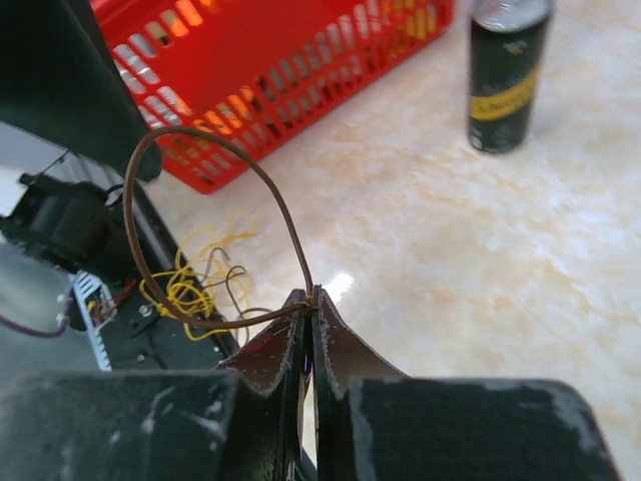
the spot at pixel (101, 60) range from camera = 14 centimetres.
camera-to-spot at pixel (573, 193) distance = 35 centimetres.
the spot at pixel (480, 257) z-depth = 35 centimetres.
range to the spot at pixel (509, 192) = 37 centimetres.
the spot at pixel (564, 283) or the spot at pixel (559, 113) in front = The spot at pixel (564, 283).
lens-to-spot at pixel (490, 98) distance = 32 centimetres.
